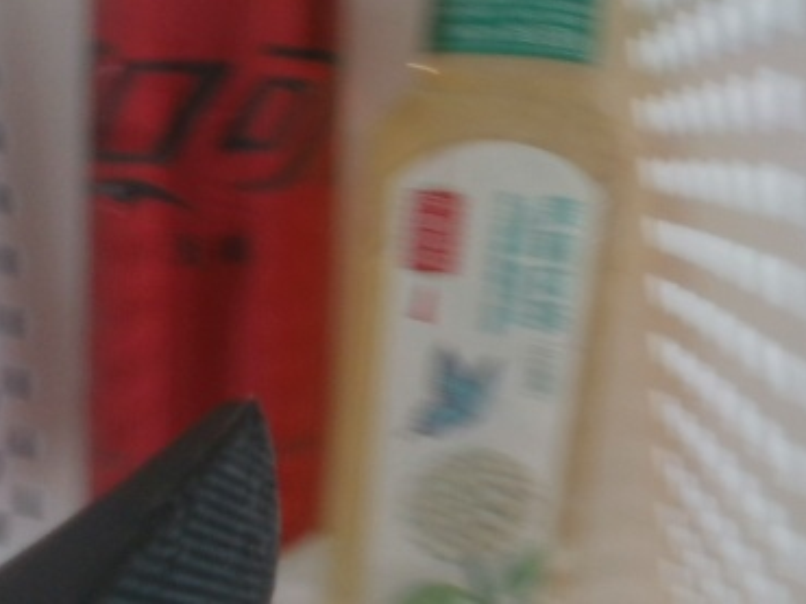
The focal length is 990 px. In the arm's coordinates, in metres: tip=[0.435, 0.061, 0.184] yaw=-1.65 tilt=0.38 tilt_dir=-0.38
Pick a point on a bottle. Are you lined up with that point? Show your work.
Bottle: at (489, 221)
Spot straight below the gripper: (526, 364)
Error right in the picture ≈ -0.006 m
Error up in the picture ≈ 0.030 m
Picture right, in the arm's axes = (cos(yaw), sin(yaw)) = (cos(-1.65), sin(-1.65)) = (-0.079, -0.997)
Picture up, in the arm's axes = (-sin(yaw), cos(yaw)) = (0.997, -0.079)
Move = error right · picture right + error up · picture up = -0.006 · (-0.079, -0.997) + 0.030 · (0.997, -0.079) = (0.030, 0.004) m
Target = tip + move = (0.435, 0.061) + (0.030, 0.004) = (0.465, 0.065) m
Length of the move = √(0.030² + 0.004²) = 0.030 m
Lined up (within 0.02 m)? 0.030 ≥ 0.02, so no
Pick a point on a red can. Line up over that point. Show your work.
Red can: at (216, 25)
Spot straight below the gripper: (526, 364)
Error right in the picture ≈ -0.061 m
Error up in the picture ≈ 0.072 m
Picture right, in the arm's axes = (cos(yaw), sin(yaw)) = (cos(-1.65), sin(-1.65)) = (-0.079, -0.997)
Picture up, in the arm's axes = (-sin(yaw), cos(yaw)) = (0.997, -0.079)
Move = error right · picture right + error up · picture up = -0.061 · (-0.079, -0.997) + 0.072 · (0.997, -0.079) = (0.077, 0.055) m
Target = tip + move = (0.435, 0.061) + (0.077, 0.055) = (0.512, 0.116) m
Length of the move = √(0.077² + 0.055²) = 0.095 m
Lined up already (within 0.02 m)? 0.095 ≥ 0.02, so no
